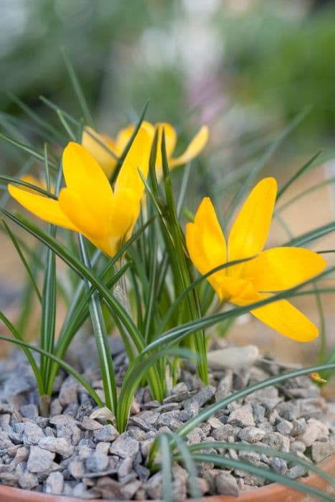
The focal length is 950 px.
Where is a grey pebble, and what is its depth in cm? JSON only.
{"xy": [57, 445], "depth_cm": 32.6}
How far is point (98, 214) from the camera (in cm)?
31.9
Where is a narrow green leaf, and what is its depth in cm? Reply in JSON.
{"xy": [100, 337], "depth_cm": 34.4}
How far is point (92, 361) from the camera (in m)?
0.405
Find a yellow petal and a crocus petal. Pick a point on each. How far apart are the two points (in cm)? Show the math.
Yellow petal: at (206, 242), depth ≈ 32.5 cm
Crocus petal: at (252, 221), depth ≈ 33.4 cm
Gap across the image ≈ 1.8 cm
Depth gap = 33.4 − 32.5 = 0.9 cm
Total distance = √(gap across the image² + depth gap²) = √(1.8² + 0.9²) = 2.0 cm
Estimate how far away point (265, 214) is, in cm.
33.2
